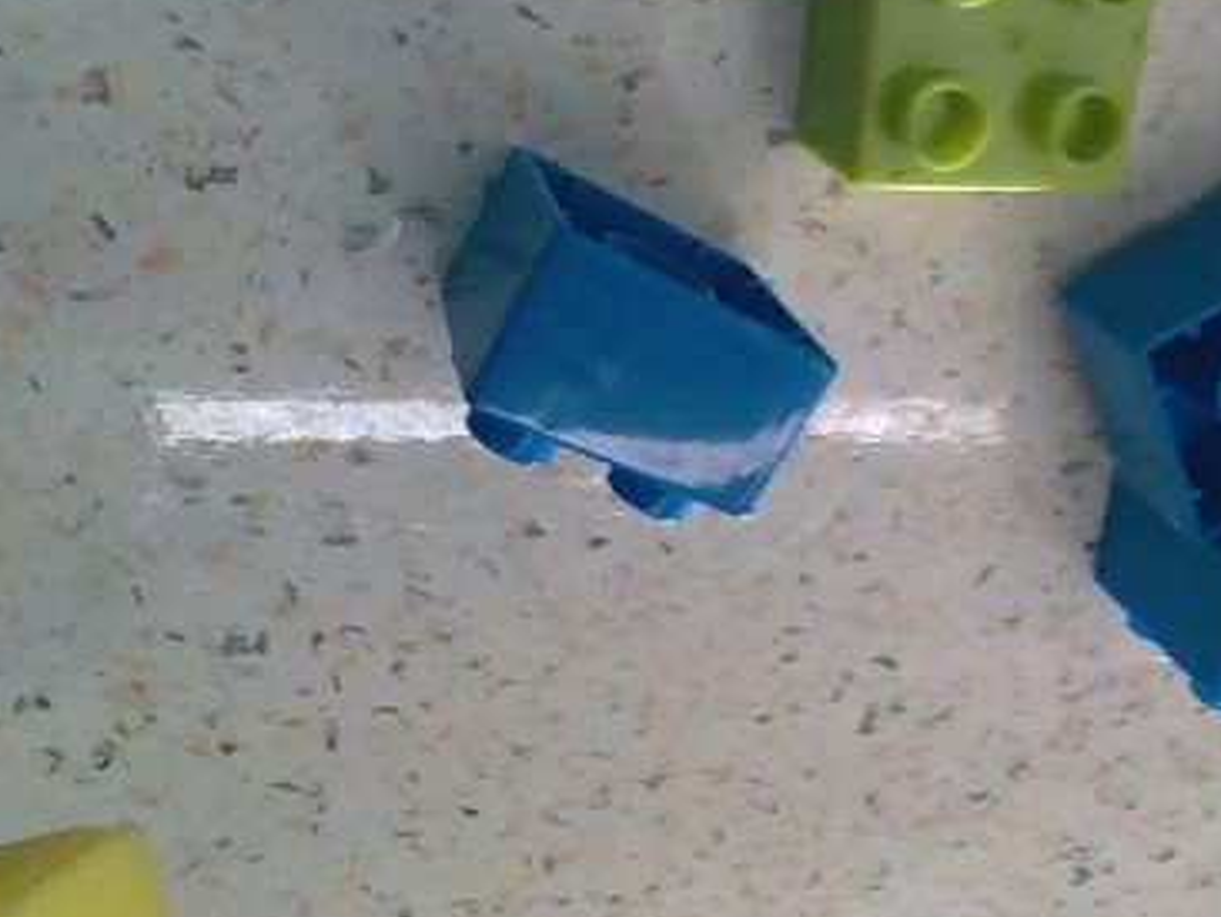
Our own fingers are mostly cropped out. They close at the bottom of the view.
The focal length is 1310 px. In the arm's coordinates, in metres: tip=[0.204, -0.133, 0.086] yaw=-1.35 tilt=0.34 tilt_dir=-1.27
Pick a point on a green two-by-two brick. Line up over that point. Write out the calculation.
Green two-by-two brick: pixel (985, 18)
Spot straight below the gripper: (583, 460)
Gap right in the image ~ 0.040 m
Gap up in the image ~ 0.052 m
Image right, in the arm's axes = (cos(yaw), sin(yaw)) = (cos(-1.35), sin(-1.35)) = (0.219, -0.976)
Image up, in the arm's axes = (-sin(yaw), cos(yaw)) = (0.976, 0.219)
Move = gap right * image right + gap up * image up = 0.040 * (0.219, -0.976) + 0.052 * (0.976, 0.219) = (0.060, -0.028) m
Goal = tip + move = (0.204, -0.133) + (0.060, -0.028) = (0.264, -0.161) m
Distance to move = sqrt(0.060**2 + (-0.028)**2) = 0.066 m
Already lined up (within 0.02 m)? 0.066 >= 0.02, so no
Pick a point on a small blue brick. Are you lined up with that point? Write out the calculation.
Small blue brick: pixel (633, 336)
Spot straight below the gripper: (583, 460)
Gap right in the image ~ 0.000 m
Gap up in the image ~ 0.028 m
Image right, in the arm's axes = (cos(yaw), sin(yaw)) = (cos(-1.35), sin(-1.35)) = (0.219, -0.976)
Image up, in the arm's axes = (-sin(yaw), cos(yaw)) = (0.976, 0.219)
Move = gap right * image right + gap up * image up = 0.000 * (0.219, -0.976) + 0.028 * (0.976, 0.219) = (0.027, 0.006) m
Goal = tip + move = (0.204, -0.133) + (0.027, 0.006) = (0.231, -0.127) m
Distance to move = sqrt(0.027**2 + 0.006**2) = 0.028 m
Lined up (within 0.02 m)? 0.028 >= 0.02, so no
